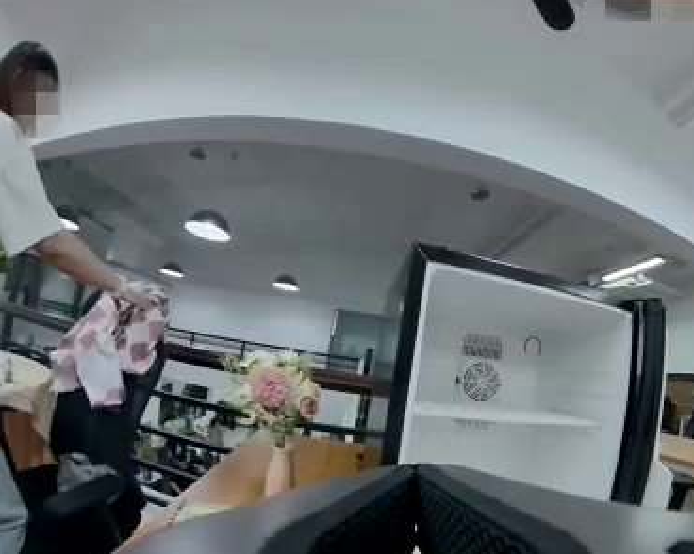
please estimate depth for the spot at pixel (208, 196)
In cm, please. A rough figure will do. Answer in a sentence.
Along the camera's viewing axis, the spot at pixel (208, 196) is 399 cm out.
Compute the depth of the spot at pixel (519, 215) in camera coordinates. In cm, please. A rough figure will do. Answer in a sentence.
Along the camera's viewing axis, the spot at pixel (519, 215) is 296 cm out.
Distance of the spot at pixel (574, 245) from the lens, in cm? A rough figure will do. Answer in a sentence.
The distance from the camera to the spot at pixel (574, 245) is 316 cm.
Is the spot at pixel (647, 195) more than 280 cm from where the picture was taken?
No
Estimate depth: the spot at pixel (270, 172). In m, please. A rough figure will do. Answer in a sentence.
From where the picture was taken, the spot at pixel (270, 172) is about 3.33 m away.
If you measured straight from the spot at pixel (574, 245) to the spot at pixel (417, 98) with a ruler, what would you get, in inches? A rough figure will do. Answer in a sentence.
The spot at pixel (417, 98) lies at a distance from the spot at pixel (574, 245) of about 128 in.
